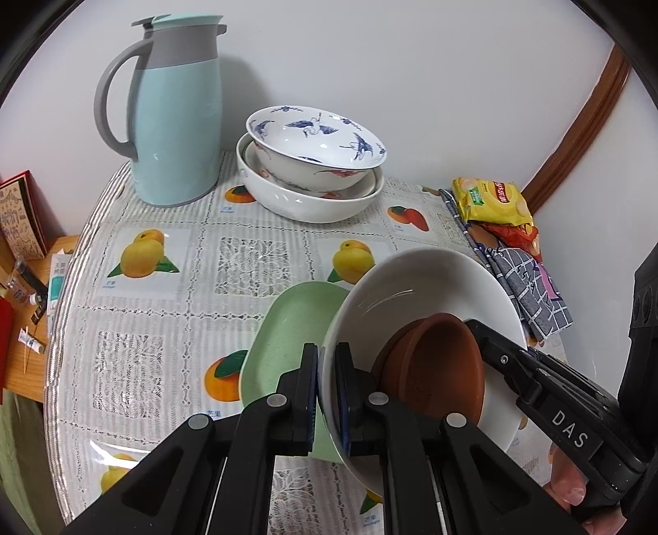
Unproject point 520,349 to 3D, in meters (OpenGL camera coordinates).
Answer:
(0.104, -0.033, -0.101)

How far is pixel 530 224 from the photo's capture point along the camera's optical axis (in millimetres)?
390

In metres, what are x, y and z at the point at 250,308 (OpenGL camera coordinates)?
(-0.070, -0.021, -0.233)

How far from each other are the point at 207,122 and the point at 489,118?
520 mm

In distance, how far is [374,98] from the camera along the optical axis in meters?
0.324

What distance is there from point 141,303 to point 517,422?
306mm

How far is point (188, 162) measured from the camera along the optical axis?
236mm

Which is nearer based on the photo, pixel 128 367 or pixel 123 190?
pixel 128 367

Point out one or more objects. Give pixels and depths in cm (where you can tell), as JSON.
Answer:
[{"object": "folded grey checked cloth", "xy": [530, 283]}, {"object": "wider white bowl", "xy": [304, 202], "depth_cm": 24.6}, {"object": "large white glazed bowl", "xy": [419, 288], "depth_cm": 13.1}, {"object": "pale green squarish plate", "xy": [287, 329], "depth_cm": 21.3}, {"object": "yellow crisp packet", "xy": [491, 202], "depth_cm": 40.2}, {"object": "fruit-printed plastic tablecloth", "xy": [164, 329], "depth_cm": 19.5}]

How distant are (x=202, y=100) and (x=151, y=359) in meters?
0.260

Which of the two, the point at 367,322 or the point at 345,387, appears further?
the point at 367,322

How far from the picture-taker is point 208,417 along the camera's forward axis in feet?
0.218

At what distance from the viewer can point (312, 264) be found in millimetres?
278

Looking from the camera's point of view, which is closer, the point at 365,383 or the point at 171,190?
the point at 365,383

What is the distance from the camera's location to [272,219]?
0.302m

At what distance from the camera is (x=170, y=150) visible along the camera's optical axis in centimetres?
20.8

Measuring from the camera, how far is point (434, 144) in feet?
1.355

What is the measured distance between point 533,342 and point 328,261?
15.77 inches
